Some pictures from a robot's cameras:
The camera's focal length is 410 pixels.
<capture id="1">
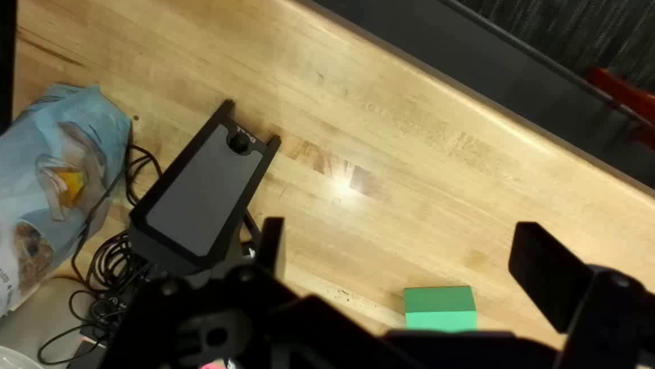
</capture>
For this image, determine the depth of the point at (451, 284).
Around 18.5 inches
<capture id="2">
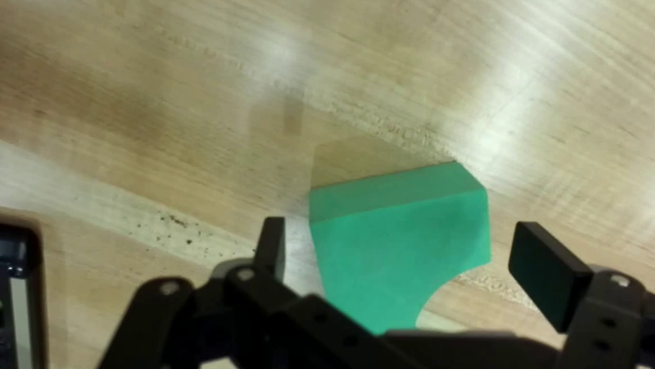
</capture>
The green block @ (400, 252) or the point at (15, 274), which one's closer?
The green block @ (400, 252)
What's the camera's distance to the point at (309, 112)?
Around 7.7 inches
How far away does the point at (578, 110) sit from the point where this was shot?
Around 7.7 inches
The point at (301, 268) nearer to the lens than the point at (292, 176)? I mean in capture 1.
No
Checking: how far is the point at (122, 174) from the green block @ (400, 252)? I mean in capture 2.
Around 5.5 inches
